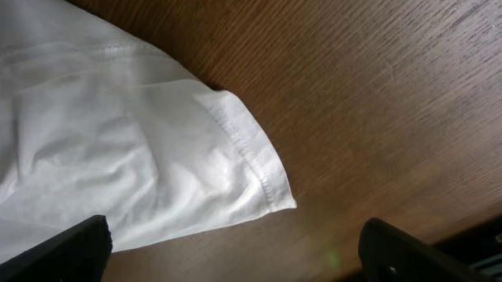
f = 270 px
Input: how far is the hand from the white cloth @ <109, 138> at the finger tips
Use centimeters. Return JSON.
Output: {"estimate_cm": 10.8}
